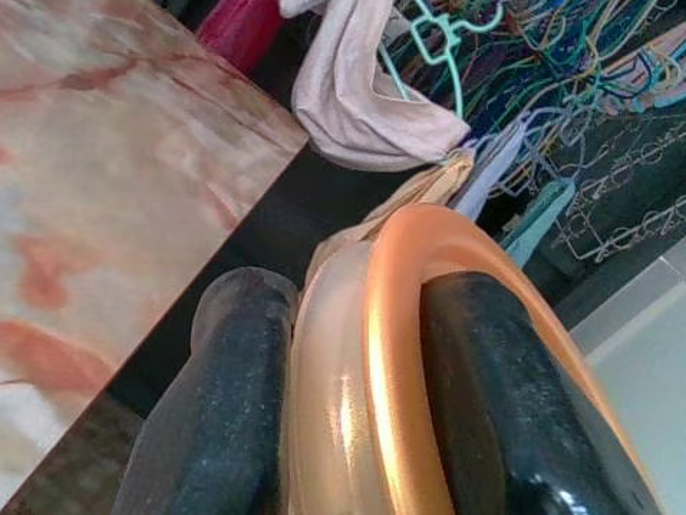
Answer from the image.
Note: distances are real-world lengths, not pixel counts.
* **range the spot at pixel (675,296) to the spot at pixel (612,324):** 3.5 inches
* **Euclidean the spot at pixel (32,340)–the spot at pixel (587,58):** 28.6 inches
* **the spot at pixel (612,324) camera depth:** 33.3 inches
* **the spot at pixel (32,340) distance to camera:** 7.9 inches
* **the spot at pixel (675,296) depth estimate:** 31.5 inches
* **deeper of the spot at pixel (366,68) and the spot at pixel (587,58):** The spot at pixel (587,58)
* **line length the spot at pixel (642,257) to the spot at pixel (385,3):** 20.8 inches
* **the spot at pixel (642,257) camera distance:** 33.8 inches
